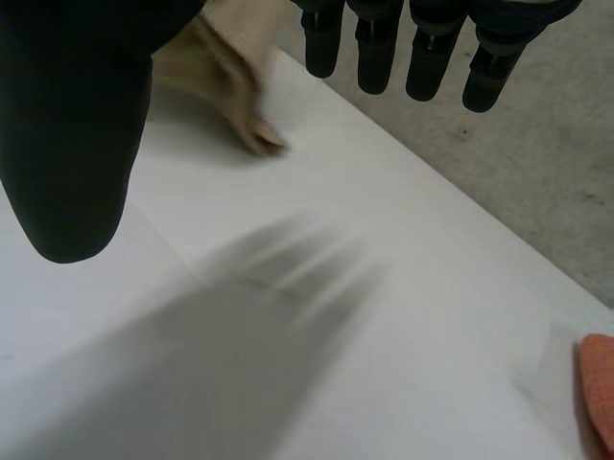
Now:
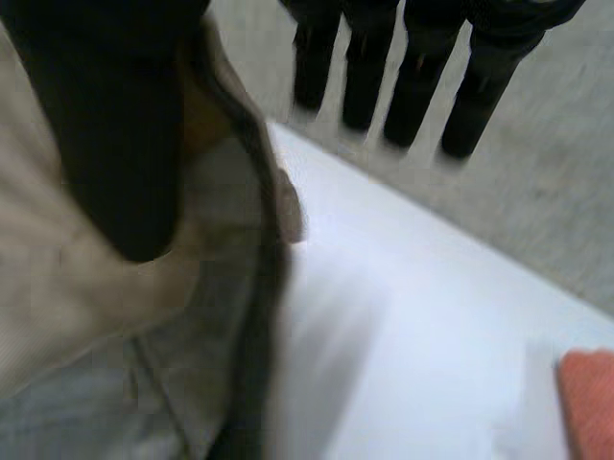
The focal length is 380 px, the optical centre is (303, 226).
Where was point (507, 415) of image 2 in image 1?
[525, 366]
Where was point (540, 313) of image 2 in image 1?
[567, 306]
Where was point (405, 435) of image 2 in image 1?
[438, 353]
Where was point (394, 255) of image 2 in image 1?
[440, 226]
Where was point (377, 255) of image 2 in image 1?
[425, 222]
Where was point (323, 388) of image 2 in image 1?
[375, 302]
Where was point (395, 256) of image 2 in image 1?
[440, 227]
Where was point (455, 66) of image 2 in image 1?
[525, 64]
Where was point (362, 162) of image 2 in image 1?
[417, 145]
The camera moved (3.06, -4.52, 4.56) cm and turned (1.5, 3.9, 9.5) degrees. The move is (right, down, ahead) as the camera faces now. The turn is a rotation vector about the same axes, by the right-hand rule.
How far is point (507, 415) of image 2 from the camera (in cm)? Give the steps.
Same point in image 1: (525, 366)
Lens distortion: small
Corrected for the turn = (525, 366) rotated by (-1.5, -3.9, -9.5) degrees = (513, 336)
Parallax in y = 336 − 415 = -79 px
Pixels from centre = 336 − 226 = 110 px
Depth = (focal length × move down − pixels from centre × move ahead) ÷ parallax = (380 × (-4.52) − 110 × 4.56) ÷ (-79) = (-1717.6 − 501.6) ÷ (-79) = -2219.2 ÷ (-79) = 28.1 cm
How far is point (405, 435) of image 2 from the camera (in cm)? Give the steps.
Same point in image 1: (438, 353)
Lens distortion: small
Corrected for the turn = (438, 353) rotated by (-1.5, -3.9, -9.5) degrees = (430, 339)
Parallax in y = 339 − 435 = -96 px
Pixels from centre = 339 − 226 = 113 px
Depth = (focal length × move down − pixels from centre × move ahead) ÷ parallax = (380 × (-4.52) − 113 × 4.56) ÷ (-96) = (-1717.6 − 515.28) ÷ (-96) = -2232.88 ÷ (-96) = 23.3 cm
